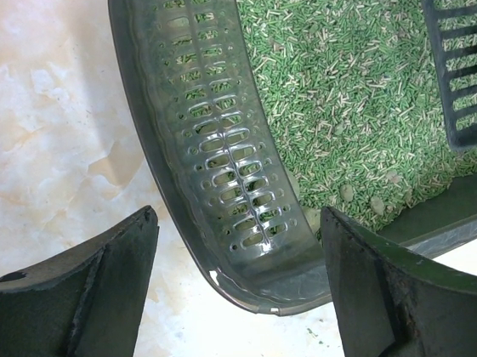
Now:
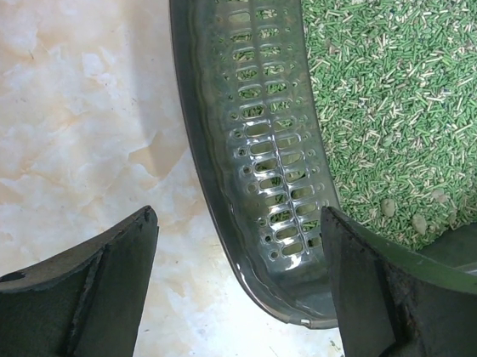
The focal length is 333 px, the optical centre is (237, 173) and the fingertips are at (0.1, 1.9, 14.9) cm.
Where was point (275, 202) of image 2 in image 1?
[231, 196]
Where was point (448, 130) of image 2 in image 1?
[393, 114]
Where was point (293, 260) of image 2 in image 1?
[254, 250]
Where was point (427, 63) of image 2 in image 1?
[365, 52]
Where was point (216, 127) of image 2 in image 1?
[166, 129]
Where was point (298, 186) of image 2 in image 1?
[252, 179]
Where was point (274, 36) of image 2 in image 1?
[215, 37]
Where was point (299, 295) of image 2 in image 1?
[263, 283]
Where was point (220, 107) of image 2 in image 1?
[168, 110]
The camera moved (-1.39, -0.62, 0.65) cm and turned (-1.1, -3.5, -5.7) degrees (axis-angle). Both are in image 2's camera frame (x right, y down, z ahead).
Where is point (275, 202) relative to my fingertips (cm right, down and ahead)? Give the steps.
Match in image 1: (231, 196)
Lens distortion: small
With the camera's turn undone = (231, 196) rotated by (1.1, 3.5, 5.7) degrees = (249, 190)
Shift in x = 249 - 275 = -26 px
Pixels from centre = 249 - 237 = 12 px
Depth = (focal length * move right - pixels from centre * move ahead) / shift = (333 * (-1.39) - 12 * 0.65) / (-26) = (-462.87 - 7.8) / (-26) = -470.67 / (-26) = 18.1 cm
Right of the camera = (x - centre x) * depth / focal length = (275 - 237) * 18.1 / 333 = 2.1 cm
Down from the camera = (y - centre y) * depth / focal length = (202 - 173) * 18.1 / 333 = 1.6 cm
Offset = (right, down, depth) - fingertips = (2.1, 1.6, 18.1) - (0.1, 1.9, 14.9) = (2.0, -0.3, 3.2) cm
Between the fingers? no
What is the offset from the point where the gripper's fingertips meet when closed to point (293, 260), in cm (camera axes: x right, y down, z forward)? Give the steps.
Match in image 1: (254, 250)
Lens distortion: small
With the camera's turn undone = (254, 250) rotated by (1.1, 3.5, 5.7) degrees = (267, 246)
Shift in x = 267 - 293 = -26 px
Pixels from centre = 267 - 237 = 30 px
Depth = (focal length * move right - pixels from centre * move ahead) / shift = (333 * (-1.39) - 30 * 0.65) / (-26) = (-462.87 - 19.5) / (-26) = -482.37 / (-26) = 18.6 cm
Right of the camera = (x - centre x) * depth / focal length = (293 - 237) * 18.6 / 333 = 3.1 cm
Down from the camera = (y - centre y) * depth / focal length = (260 - 173) * 18.6 / 333 = 4.9 cm
Offset = (right, down, depth) - fingertips = (3.1, 4.9, 18.6) - (0.1, 1.9, 14.9) = (3.0, 3.0, 3.7) cm
Between the fingers? no
